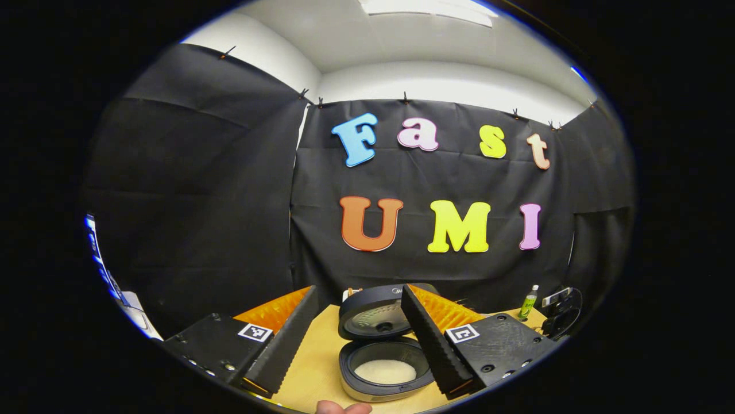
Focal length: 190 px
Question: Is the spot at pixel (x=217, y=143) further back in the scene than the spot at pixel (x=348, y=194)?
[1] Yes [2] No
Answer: 2

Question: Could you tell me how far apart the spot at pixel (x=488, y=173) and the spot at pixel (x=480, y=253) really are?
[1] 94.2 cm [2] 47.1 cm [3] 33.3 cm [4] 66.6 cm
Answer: 2

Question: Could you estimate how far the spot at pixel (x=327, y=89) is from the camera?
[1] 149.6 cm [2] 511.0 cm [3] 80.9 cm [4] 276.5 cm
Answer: 1

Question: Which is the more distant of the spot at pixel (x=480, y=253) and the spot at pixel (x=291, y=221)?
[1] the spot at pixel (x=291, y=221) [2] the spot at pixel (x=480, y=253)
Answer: 1

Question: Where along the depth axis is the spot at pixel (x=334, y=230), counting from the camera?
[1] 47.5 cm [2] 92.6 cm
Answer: 2

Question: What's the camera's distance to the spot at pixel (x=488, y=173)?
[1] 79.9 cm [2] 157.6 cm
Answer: 1

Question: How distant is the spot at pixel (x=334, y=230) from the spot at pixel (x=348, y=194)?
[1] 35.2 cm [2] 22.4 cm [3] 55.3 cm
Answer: 2

